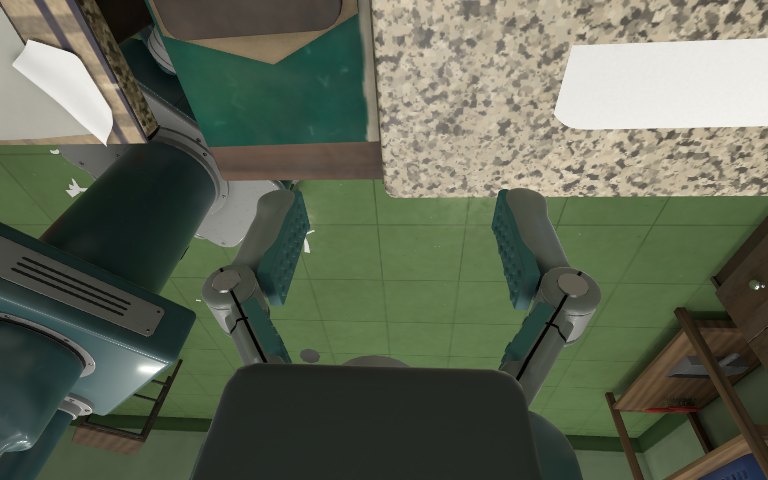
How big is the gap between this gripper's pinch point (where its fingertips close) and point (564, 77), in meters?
0.235

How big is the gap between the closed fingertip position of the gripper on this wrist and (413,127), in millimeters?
217

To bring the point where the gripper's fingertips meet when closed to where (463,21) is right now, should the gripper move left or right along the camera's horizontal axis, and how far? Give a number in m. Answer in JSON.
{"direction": "right", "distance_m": 0.049}

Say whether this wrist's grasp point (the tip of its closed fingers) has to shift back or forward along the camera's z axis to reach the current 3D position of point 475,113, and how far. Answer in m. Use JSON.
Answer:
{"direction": "forward", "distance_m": 0.187}

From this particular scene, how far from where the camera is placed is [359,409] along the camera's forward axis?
0.037m

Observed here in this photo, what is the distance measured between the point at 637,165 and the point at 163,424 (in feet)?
11.921

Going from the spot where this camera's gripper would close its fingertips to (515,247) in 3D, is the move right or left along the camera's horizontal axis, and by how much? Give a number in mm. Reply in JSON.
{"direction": "right", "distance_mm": 30}

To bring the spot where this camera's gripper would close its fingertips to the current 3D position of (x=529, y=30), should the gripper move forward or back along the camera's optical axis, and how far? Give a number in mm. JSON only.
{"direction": "forward", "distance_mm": 142}

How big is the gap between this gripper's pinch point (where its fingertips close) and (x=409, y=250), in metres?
1.403

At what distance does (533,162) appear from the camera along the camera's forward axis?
0.335 meters

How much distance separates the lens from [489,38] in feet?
0.876

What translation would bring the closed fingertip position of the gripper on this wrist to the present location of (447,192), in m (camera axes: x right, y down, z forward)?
(0.056, -0.038, 0.244)

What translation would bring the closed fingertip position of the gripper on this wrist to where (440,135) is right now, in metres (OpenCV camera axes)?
(0.043, -0.080, 0.202)

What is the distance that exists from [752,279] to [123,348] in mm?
1785

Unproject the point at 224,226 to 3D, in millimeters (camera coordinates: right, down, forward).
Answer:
(-348, -29, 836)

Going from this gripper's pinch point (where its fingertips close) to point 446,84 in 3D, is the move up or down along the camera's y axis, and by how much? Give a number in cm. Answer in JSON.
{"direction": "up", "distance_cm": 11.1}

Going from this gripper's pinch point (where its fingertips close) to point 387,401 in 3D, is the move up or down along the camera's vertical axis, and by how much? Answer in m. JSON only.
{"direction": "down", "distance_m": 0.023}

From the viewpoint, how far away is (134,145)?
2.191ft

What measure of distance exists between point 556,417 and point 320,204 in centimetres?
226.7

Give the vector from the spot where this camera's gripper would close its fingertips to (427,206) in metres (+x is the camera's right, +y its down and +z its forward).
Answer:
(0.149, -0.111, 1.234)
